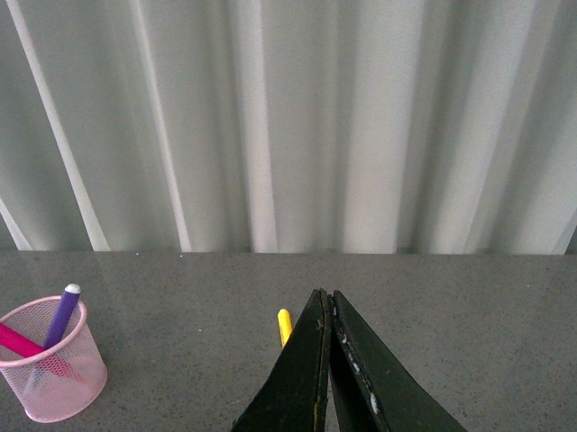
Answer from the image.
Find the distance between the point at (x=25, y=145) and the camera. Use cm. -> Somewhere near 57.7 cm.
Is the point at (x=513, y=351) less than 60 cm from the camera? (Y/N) -> Y
How far away does the point at (x=383, y=394) sit from the point where this was shot in cm? -> It's roughly 6.2 cm from the lens.
Roughly how much farther back than the point at (x=376, y=324) is the point at (x=304, y=243) in cm? -> Roughly 16.5 cm farther from the camera.
Could you estimate how far the point at (x=213, y=337) is from the camera in cm? -> Roughly 46.5 cm from the viewpoint.
I'm wondering how far the point at (x=513, y=351) is from the point at (x=25, y=145). Use cm. -> The distance is about 77.1 cm.
Could you tell me how far apart the point at (x=153, y=144) and the point at (x=213, y=337) really are in cm? -> Around 33.4 cm.
